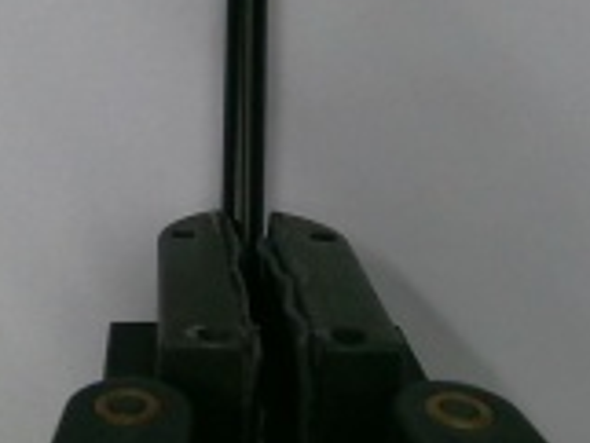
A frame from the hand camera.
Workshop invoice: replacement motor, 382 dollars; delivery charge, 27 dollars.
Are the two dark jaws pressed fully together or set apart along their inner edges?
Slightly apart
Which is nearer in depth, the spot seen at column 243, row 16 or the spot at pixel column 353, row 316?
the spot at pixel column 353, row 316
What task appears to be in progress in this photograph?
A long, thin black rod appears to be being grasped or approached for grasping.
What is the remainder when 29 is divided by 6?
Five
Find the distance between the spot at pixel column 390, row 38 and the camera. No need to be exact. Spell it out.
twelve centimetres
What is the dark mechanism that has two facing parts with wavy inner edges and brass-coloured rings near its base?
A gripper
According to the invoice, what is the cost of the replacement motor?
The replacement motor costs 382 dollars.
